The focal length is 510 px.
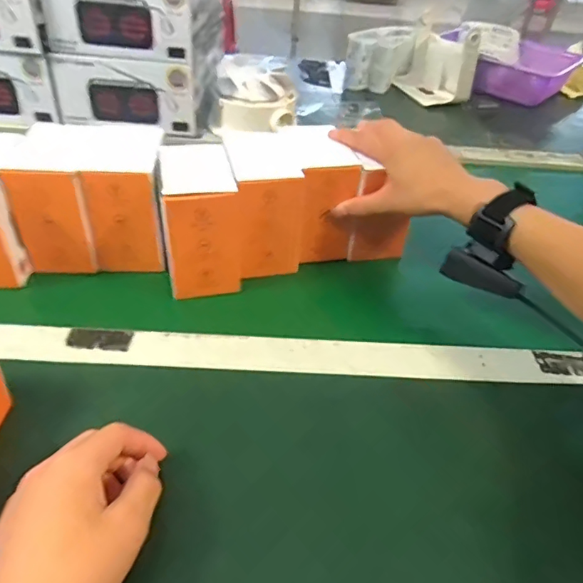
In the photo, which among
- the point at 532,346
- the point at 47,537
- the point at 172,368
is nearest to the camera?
the point at 47,537

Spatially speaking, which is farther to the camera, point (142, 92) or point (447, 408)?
point (142, 92)

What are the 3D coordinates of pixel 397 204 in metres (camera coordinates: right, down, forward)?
(0.098, -0.080, 0.471)

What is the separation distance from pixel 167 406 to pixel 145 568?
0.374ft

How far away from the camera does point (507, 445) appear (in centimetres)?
38.7

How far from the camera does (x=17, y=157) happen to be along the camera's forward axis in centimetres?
44.7

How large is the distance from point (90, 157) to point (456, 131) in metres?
0.665

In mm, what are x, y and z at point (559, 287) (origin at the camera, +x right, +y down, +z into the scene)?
(208, -3, 394)

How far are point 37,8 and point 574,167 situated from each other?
0.777m

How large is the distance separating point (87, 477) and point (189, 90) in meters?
0.578

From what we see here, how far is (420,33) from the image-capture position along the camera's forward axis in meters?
0.974

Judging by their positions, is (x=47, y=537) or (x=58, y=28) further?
(x=58, y=28)

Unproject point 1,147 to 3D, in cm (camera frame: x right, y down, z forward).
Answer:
(-26.4, -13.1, 46.1)

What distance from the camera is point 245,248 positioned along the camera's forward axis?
0.481 m

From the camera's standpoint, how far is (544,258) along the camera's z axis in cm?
39.9

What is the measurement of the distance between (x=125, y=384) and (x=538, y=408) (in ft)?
1.066

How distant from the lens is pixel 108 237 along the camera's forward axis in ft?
1.579

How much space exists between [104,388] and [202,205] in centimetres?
16.7

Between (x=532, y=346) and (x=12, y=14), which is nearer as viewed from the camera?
(x=532, y=346)

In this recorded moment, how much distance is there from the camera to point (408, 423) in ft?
1.286

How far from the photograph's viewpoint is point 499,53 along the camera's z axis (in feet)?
3.050

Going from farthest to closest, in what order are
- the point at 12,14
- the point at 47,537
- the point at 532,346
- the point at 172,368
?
the point at 12,14 > the point at 532,346 > the point at 172,368 > the point at 47,537

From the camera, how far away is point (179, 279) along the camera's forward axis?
47.6cm
